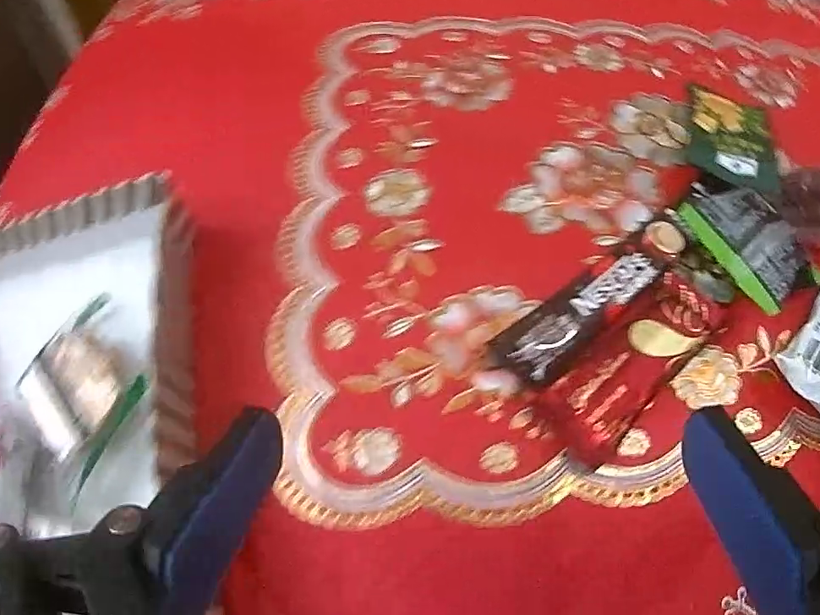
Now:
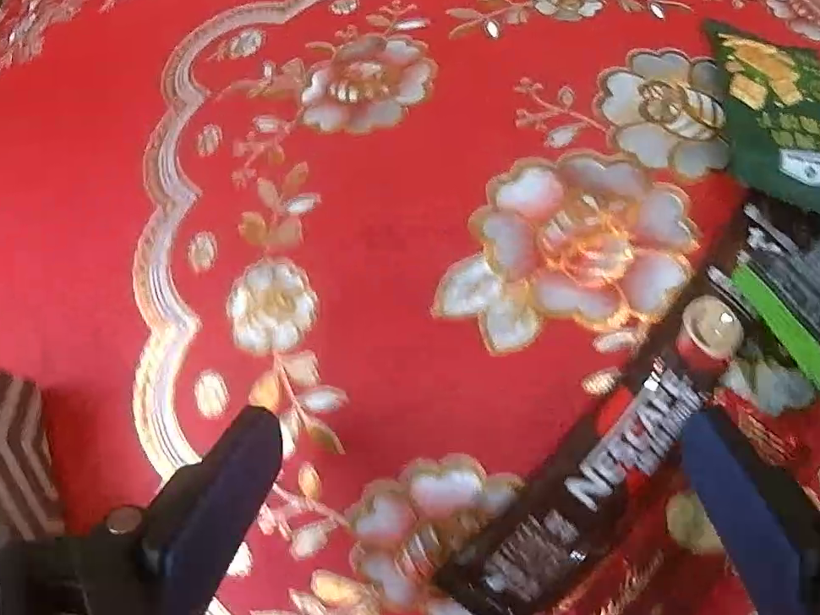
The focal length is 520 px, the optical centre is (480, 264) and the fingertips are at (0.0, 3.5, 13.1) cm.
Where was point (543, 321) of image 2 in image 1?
[564, 223]
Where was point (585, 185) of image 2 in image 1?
[597, 159]
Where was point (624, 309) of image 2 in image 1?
[613, 225]
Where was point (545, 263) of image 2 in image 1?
[568, 195]
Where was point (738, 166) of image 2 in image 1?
[690, 158]
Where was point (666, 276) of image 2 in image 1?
[641, 212]
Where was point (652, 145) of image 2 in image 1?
[640, 146]
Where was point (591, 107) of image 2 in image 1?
[605, 120]
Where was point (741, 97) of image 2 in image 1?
[700, 124]
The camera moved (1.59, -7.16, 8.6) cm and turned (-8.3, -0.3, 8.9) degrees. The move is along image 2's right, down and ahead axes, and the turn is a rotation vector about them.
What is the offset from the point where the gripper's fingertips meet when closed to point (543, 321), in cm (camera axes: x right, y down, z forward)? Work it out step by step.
Same point in image 1: (564, 223)
Lens distortion: small
With the camera's turn undone = (564, 223) rotated by (8.3, 0.3, -8.9) degrees = (555, 133)
Disparity in y = 133 − 321 = -188 px
Pixels from centre = 133 − 264 = -131 px
Depth = (focal length × move down − pixels from centre × move ahead) / disparity = (520 × (-7.16) − (-131) × 8.6) / (-188) = (-3723.2 − (-1126.6)) / (-188) = -2596.6 / (-188) = 13.8 cm
Right of the camera = (x − centre x) × depth / focal length = (543 − 480) × 13.8 / 520 = 1.7 cm
Down from the camera = (y − centre y) × depth / focal length = (321 − 264) × 13.8 / 520 = 1.5 cm
Offset = (right, down, depth) − fingertips = (1.7, 1.5, 13.8) − (0.0, 3.5, 13.1) = (1.7, -2.0, 0.7) cm
Would the fingertips close on that exact spot? maybe
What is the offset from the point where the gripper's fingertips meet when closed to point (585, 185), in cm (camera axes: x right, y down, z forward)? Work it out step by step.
Same point in image 1: (597, 159)
Lens distortion: small
With the camera's turn undone = (597, 159) rotated by (8.3, 0.3, -8.9) degrees = (581, 60)
Disparity in y = 60 − 185 = -125 px
Pixels from centre = 60 − 264 = -204 px
Depth = (focal length × move down − pixels from centre × move ahead) / disparity = (520 × (-7.16) − (-204) × 8.6) / (-125) = (-3723.2 − (-1754.4)) / (-125) = -1968.8 / (-125) = 15.8 cm
Right of the camera = (x − centre x) × depth / focal length = (585 − 480) × 15.8 / 520 = 3.2 cm
Down from the camera = (y − centre y) × depth / focal length = (185 − 264) × 15.8 / 520 = -2.4 cm
Offset = (right, down, depth) − fingertips = (3.2, -2.4, 15.8) − (0.0, 3.5, 13.1) = (3.2, -5.9, 2.7) cm
Would the fingertips close on that exact spot? no
